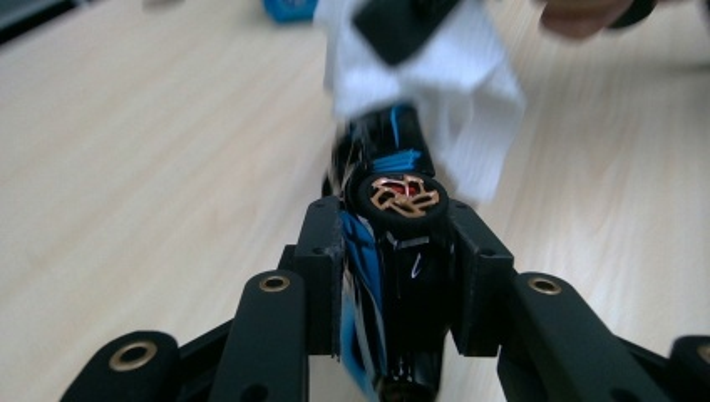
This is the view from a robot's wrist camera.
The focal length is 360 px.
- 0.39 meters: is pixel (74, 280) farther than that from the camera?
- No.
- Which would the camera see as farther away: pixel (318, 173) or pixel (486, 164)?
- Pixel (318, 173).
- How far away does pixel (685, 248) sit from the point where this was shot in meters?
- 0.170 meters.
